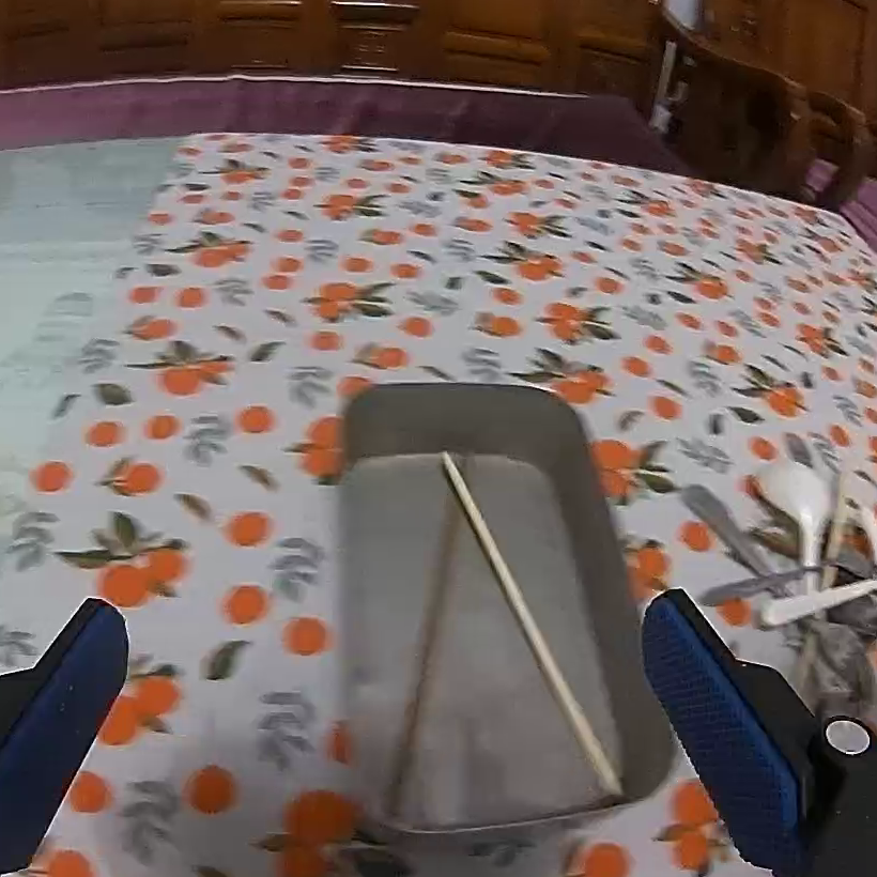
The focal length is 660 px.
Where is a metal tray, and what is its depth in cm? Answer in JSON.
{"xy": [496, 759], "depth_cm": 24.9}
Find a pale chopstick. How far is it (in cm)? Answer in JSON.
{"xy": [455, 480], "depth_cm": 34.8}
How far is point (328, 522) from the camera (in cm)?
32.9
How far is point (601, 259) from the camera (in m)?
0.533
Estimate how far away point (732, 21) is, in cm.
109.9
